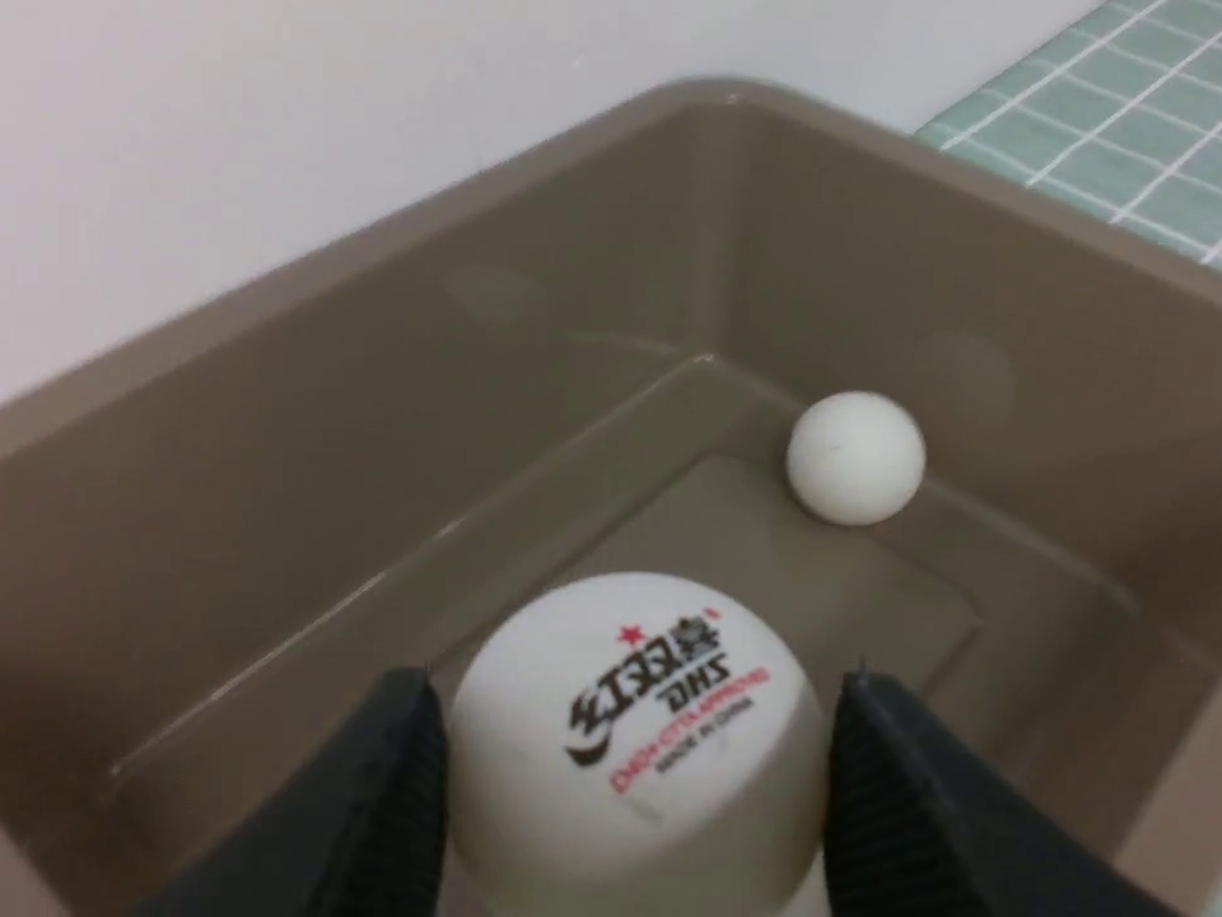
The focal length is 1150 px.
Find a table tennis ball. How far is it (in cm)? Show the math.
Pixel: (854, 460)
Endpoints: (787, 458), (924, 458)
Apparent size = 924 - 787 = 137 px
True size ~ 4.2 cm
Depth = focal length * true size / apparent size = 1150 * 4.2 / 137 = 35.3 cm
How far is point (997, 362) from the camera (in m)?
0.34
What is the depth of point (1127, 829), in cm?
19.3
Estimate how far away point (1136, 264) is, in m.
0.30
